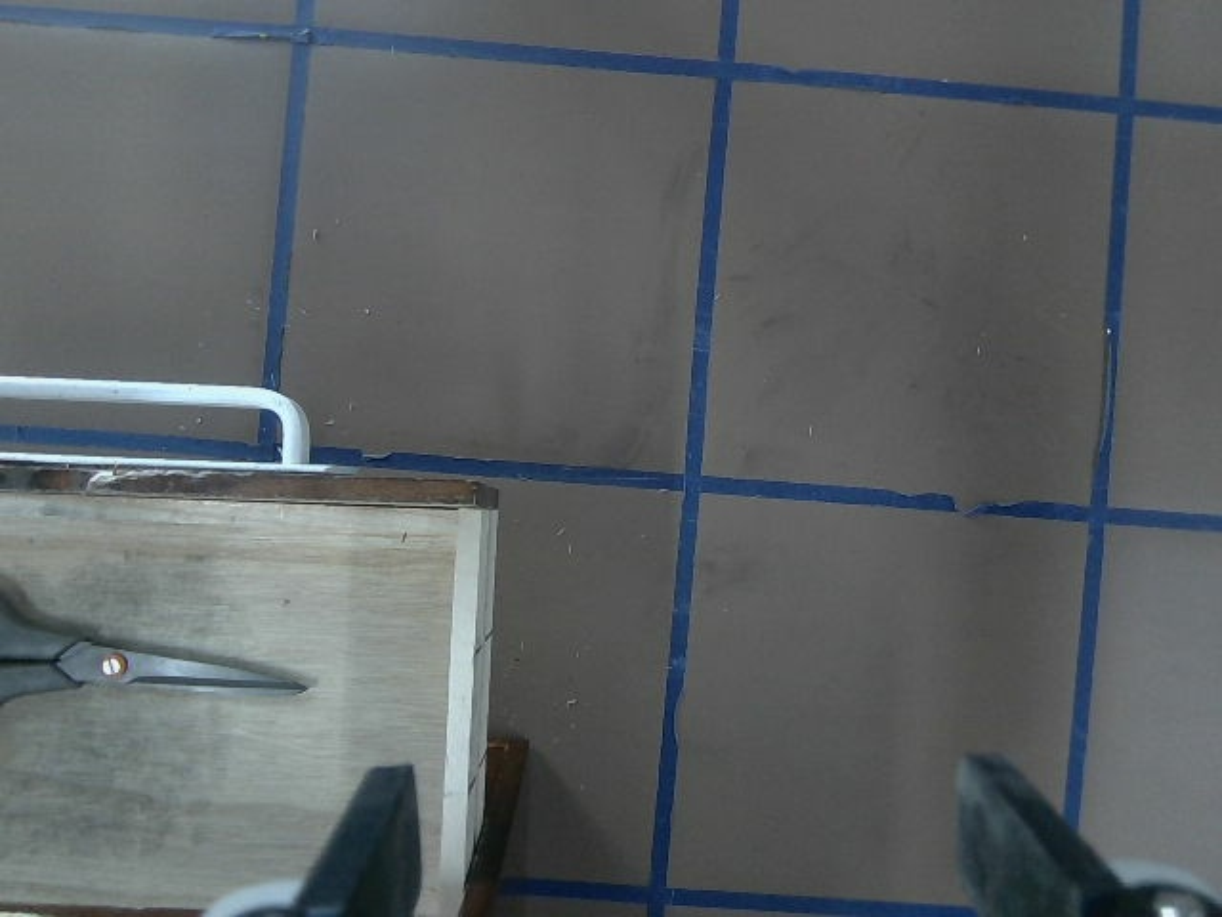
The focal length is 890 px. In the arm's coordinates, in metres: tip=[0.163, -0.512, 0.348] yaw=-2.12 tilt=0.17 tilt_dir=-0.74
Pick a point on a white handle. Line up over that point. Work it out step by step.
White handle: pixel (14, 386)
Where the gripper would land: (623, 598)
Gap right in the picture ≈ -0.250 m
Gap up in the picture ≈ 0.105 m
Picture right, in the arm's axes = (cos(yaw), sin(yaw)) = (cos(-2.12), sin(-2.12)) = (-0.522, -0.853)
Picture up, in the arm's axes = (-sin(yaw), cos(yaw)) = (0.853, -0.522)
Move = gap right * picture right + gap up * picture up = -0.250 * (-0.522, -0.853) + 0.105 * (0.853, -0.522) = (0.220, 0.158) m
Target = tip + move = (0.163, -0.512) + (0.220, 0.158) = (0.383, -0.354) m
Length of the move = sqrt(0.220^2 + 0.158^2) = 0.271 m
Already lined up (within 0.02 m)? 0.271 >= 0.02, so no
